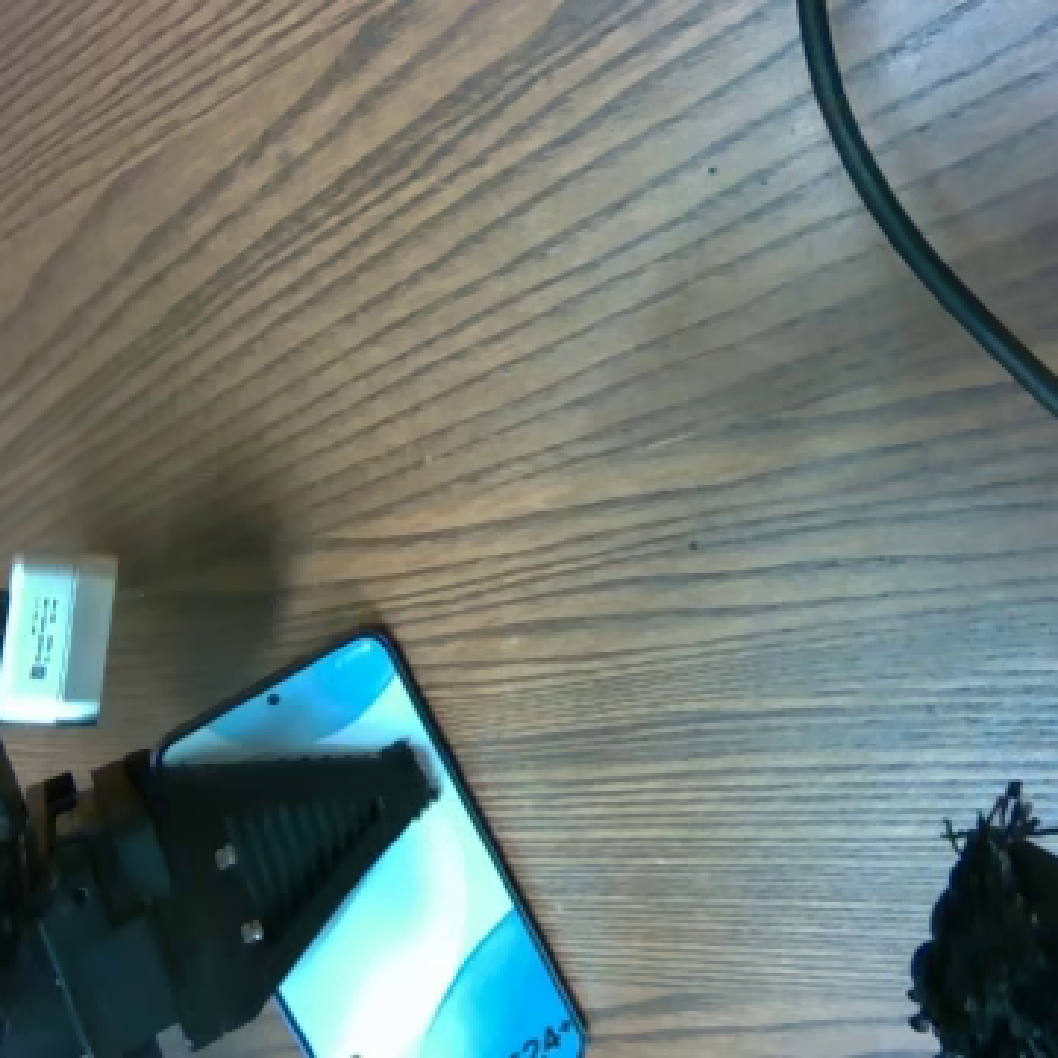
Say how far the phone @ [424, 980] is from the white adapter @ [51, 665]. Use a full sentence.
In the real scene, the phone @ [424, 980] and the white adapter @ [51, 665] are separated by 0.150 meters, point to point.
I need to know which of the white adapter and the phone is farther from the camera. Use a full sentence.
Looking at the white adapter and the phone, the one further back is the phone.
